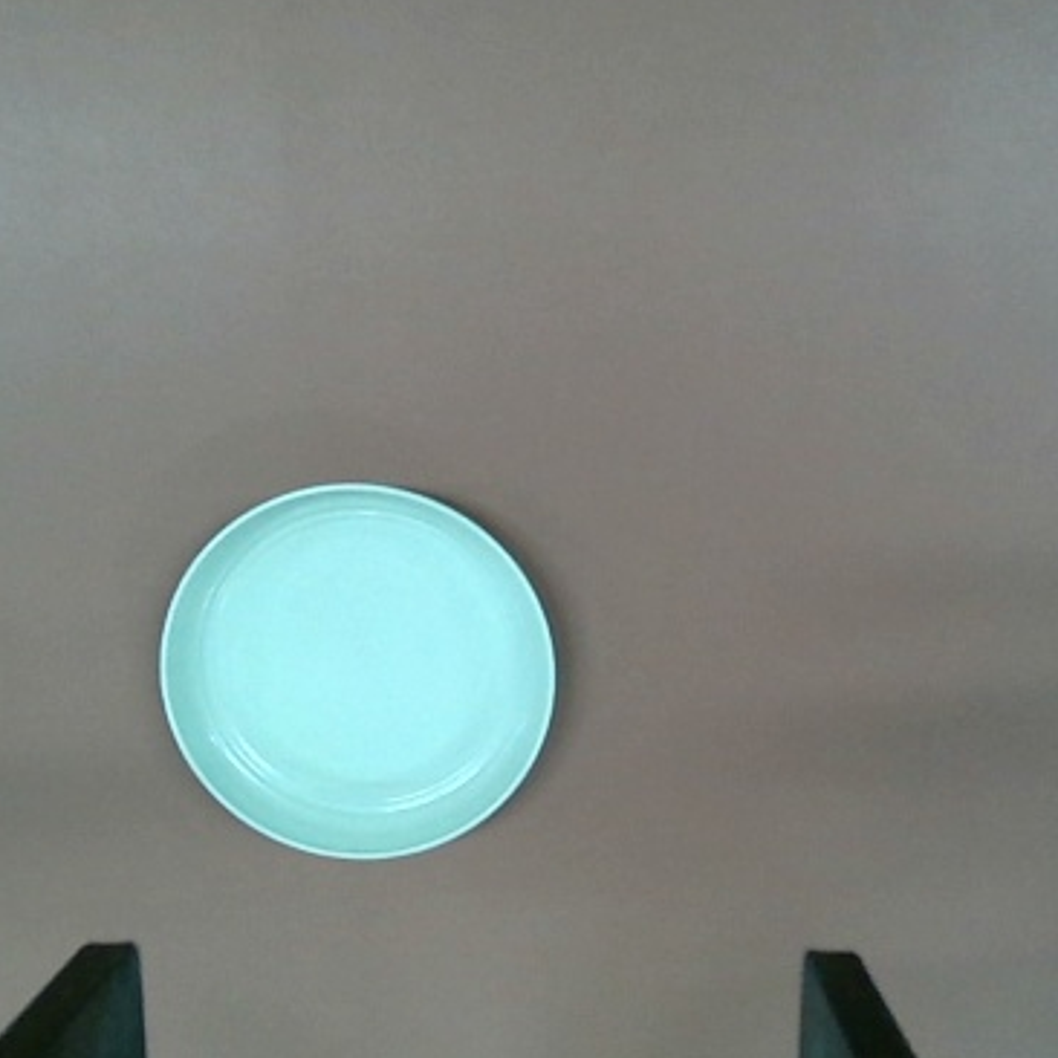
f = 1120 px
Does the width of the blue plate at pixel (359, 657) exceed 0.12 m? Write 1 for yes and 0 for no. 1
